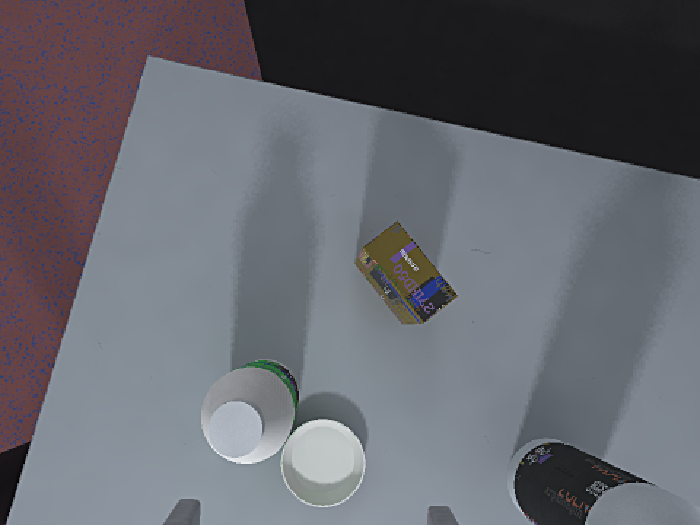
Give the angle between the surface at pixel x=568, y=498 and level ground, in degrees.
90
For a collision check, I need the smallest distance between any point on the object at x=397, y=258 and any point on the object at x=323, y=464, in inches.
4
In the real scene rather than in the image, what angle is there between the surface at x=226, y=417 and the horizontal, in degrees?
0
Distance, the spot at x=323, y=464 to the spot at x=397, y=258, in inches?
7
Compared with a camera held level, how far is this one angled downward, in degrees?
82
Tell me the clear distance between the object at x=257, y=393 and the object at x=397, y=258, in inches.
4
